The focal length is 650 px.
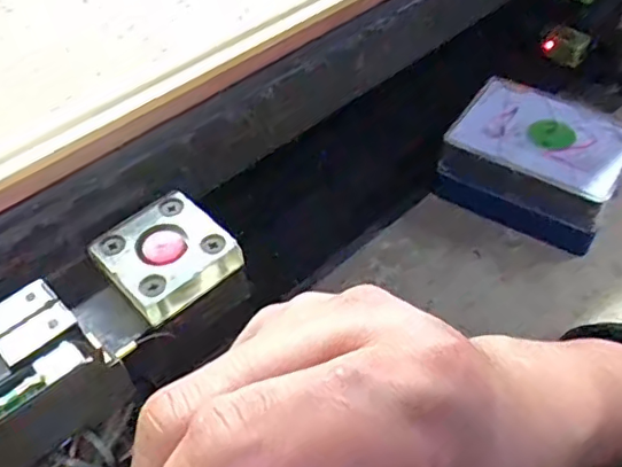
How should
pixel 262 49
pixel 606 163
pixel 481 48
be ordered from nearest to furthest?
pixel 262 49 < pixel 606 163 < pixel 481 48

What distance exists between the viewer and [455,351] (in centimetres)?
14.2

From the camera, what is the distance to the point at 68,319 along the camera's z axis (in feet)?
0.666

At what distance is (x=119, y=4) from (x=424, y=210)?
224 mm

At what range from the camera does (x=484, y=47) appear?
17.92 inches

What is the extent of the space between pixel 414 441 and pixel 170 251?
0.132 meters

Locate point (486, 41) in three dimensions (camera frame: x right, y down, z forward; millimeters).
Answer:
(125, -136, 456)

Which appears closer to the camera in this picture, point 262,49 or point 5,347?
point 5,347

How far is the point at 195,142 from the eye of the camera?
263mm

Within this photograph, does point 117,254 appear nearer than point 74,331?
No

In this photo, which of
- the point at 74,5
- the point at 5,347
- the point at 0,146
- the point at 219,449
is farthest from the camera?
the point at 74,5

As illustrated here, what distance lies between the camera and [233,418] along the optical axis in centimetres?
12.4

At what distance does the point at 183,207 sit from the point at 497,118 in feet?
0.818

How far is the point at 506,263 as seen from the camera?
0.405 meters

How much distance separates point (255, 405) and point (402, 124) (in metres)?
0.326

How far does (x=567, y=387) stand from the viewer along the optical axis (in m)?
0.212

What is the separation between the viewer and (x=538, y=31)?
0.468 m

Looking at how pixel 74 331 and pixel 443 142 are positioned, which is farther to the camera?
pixel 443 142

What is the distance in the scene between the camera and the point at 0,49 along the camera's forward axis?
0.277m

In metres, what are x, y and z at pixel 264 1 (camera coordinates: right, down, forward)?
(-0.021, -0.103, 0.289)

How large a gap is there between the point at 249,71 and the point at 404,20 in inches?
3.69

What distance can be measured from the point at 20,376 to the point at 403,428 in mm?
121

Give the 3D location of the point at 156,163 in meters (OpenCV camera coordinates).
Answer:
(-0.060, -0.027, 0.254)
